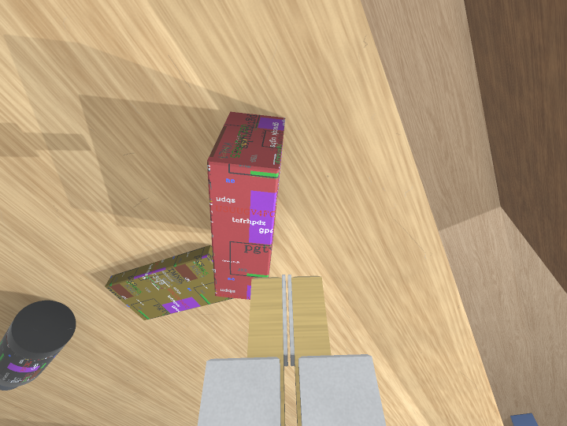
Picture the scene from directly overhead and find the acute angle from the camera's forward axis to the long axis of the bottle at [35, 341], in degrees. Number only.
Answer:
37
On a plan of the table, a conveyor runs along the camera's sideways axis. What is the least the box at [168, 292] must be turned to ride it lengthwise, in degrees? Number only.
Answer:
24
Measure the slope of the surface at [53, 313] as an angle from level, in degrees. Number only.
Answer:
90
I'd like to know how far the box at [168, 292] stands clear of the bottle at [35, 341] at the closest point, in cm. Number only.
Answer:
6
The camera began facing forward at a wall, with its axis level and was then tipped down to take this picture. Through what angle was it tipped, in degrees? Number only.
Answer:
51
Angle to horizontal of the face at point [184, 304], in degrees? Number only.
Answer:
0
